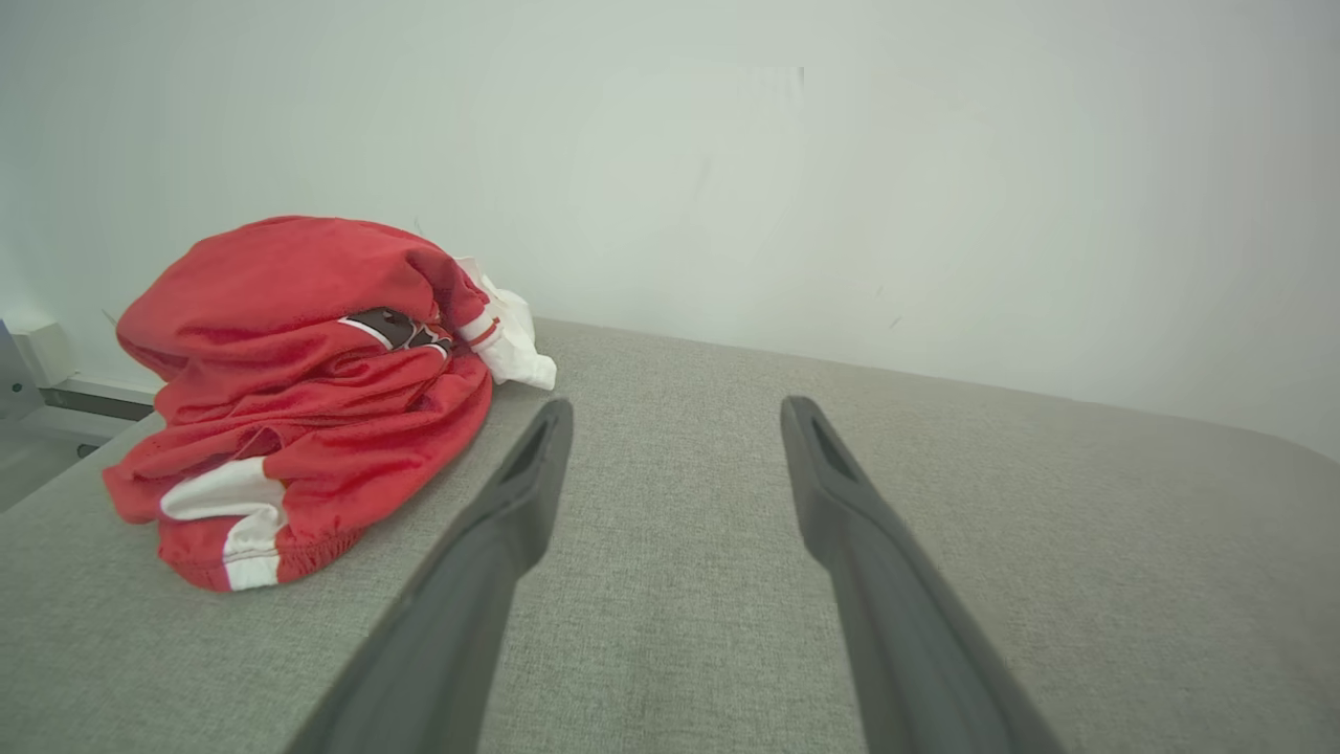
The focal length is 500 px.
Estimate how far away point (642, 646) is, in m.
0.21
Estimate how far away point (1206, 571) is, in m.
0.29
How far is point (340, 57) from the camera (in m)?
0.52
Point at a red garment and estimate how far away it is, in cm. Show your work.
Pixel: (295, 326)
Opposite edges: (131, 522), (438, 249)
Size in pixels = sqrt((438 - 131)^2 + (522 - 249)^2) = 411 px
Physical size ≈ 17.7 cm
Depth = focal length * physical size / size in pixels = 500 * 17.7 / 411 = 21.5 cm
